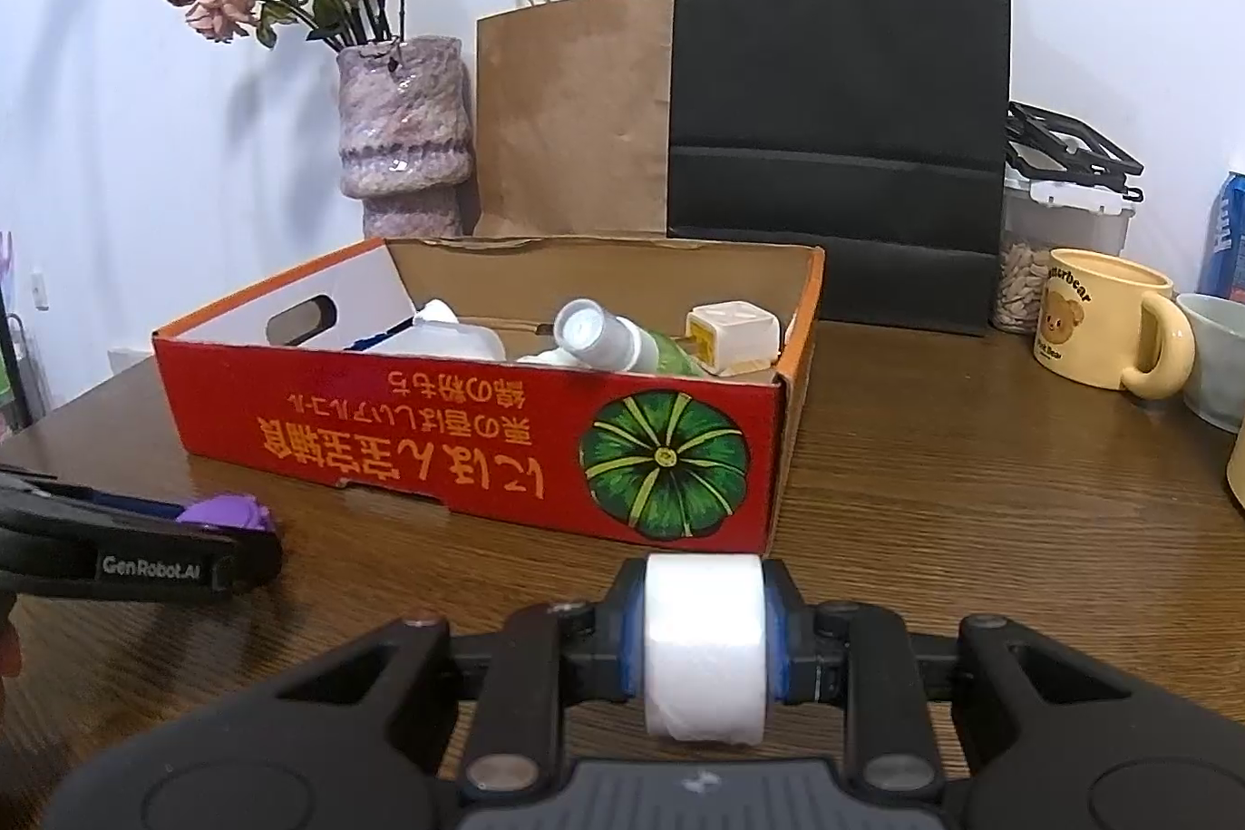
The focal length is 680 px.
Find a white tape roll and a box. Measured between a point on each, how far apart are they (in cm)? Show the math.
White tape roll: pixel (704, 671), depth ≈ 9.9 cm
Box: pixel (634, 458), depth ≈ 23.2 cm
Difference in the image plane ≈ 3.5 cm
Depth difference = 23.2 − 9.9 = 13.3 cm
Straight-line distance = √(difference in the image plane² + depth difference²) = √(3.5² + 13.3²) = 13.8 cm
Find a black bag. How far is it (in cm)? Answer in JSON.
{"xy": [840, 49], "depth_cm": 43.5}
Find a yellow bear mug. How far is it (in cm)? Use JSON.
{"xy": [1112, 327], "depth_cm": 38.3}
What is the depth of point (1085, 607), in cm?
21.6
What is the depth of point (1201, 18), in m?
0.419
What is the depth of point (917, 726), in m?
0.065
